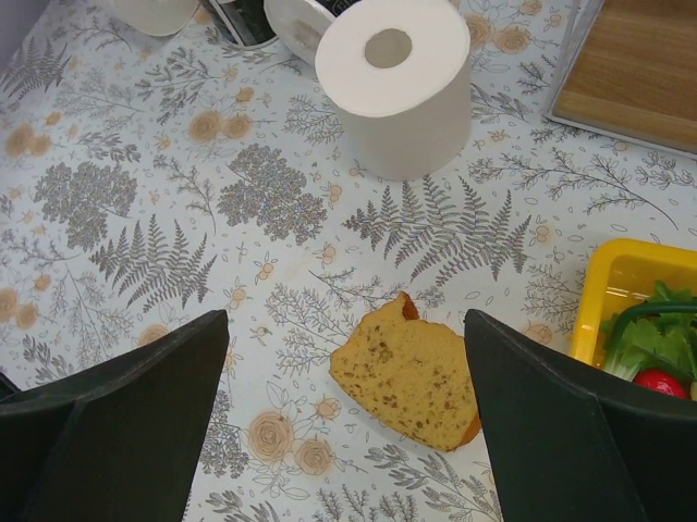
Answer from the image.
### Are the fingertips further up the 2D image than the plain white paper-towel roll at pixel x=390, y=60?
no

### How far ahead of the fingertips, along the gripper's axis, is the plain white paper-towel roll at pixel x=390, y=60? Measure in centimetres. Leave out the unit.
24.0

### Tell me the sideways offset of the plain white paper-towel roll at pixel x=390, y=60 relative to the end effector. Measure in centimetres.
right by 3.1

